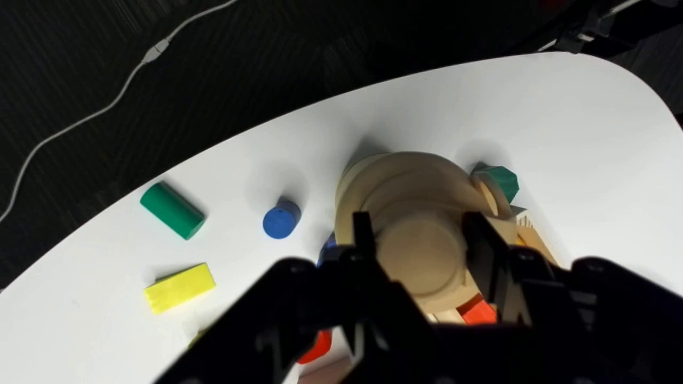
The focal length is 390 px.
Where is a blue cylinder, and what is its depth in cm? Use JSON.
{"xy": [281, 220], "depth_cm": 36.5}
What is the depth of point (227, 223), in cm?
42.4
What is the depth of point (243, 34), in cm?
115.6
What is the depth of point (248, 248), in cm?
42.6
